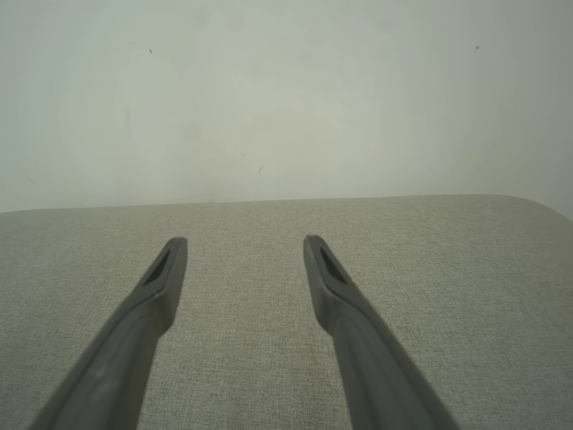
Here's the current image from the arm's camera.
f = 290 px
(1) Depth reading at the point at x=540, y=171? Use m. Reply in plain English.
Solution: The z-distance from the camera to the point at x=540, y=171 is 0.584 metres.
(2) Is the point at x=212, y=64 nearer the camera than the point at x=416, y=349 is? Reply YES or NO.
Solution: NO
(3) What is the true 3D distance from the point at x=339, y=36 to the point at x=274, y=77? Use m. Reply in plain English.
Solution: The point at x=339, y=36 and the point at x=274, y=77 sit about 0.123 metres from each other.
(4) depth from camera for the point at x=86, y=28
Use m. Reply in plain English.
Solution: Looking through the camera, the point at x=86, y=28 is about 0.482 metres away.
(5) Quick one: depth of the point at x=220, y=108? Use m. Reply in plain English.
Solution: The camera's distance to the point at x=220, y=108 comes out to 0.544 metres.
